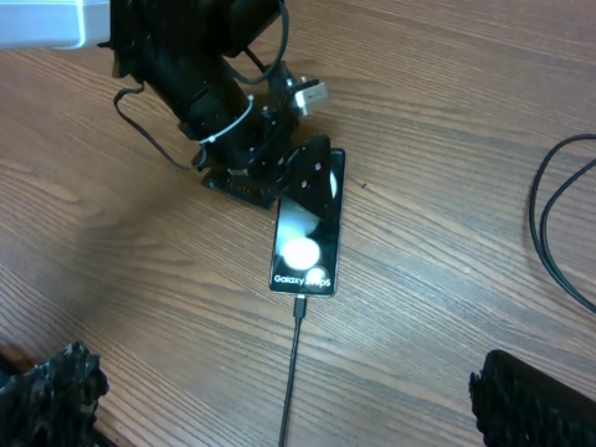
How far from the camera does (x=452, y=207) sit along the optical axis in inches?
16.46

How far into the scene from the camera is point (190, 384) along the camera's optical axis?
0.420 metres

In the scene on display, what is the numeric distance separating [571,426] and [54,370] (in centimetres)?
9.3

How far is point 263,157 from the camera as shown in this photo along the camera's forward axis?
319 millimetres

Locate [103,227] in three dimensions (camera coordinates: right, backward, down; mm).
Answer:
(-237, -487, 5)

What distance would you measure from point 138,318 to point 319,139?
287 mm

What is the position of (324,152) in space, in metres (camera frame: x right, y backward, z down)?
(0.023, -0.344, -0.061)

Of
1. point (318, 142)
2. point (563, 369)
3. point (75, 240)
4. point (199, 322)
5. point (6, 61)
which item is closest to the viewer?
point (318, 142)

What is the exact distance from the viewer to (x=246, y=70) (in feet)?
1.673

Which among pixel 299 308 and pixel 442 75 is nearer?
pixel 299 308

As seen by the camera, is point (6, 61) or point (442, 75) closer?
point (442, 75)

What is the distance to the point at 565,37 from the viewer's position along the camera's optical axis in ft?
1.458

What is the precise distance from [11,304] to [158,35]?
1.359 ft

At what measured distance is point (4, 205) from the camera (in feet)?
1.720

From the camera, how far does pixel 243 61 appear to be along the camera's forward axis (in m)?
0.514

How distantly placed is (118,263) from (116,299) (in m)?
0.042

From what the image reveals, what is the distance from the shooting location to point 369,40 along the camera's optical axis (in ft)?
1.606
